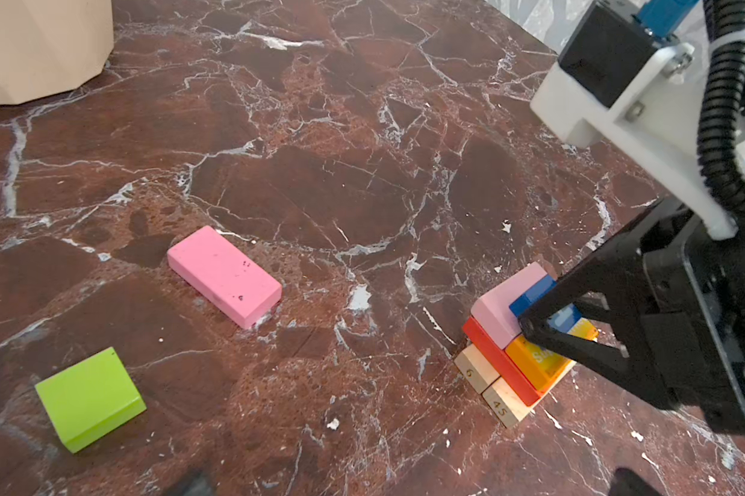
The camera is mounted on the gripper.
In this shot, which object is closer to the gripper's fingertips, the orange block at column 544, row 366 or the pink block at column 206, row 261? Answer: The orange block.
The green cube at column 90, row 396 must be brought in line with the gripper. Does it move left or right in the image? Answer: Right.
quick one: in the image, would the green cube at column 90, row 396 go down or up to get to the pink block at column 206, row 261? Answer: Up.
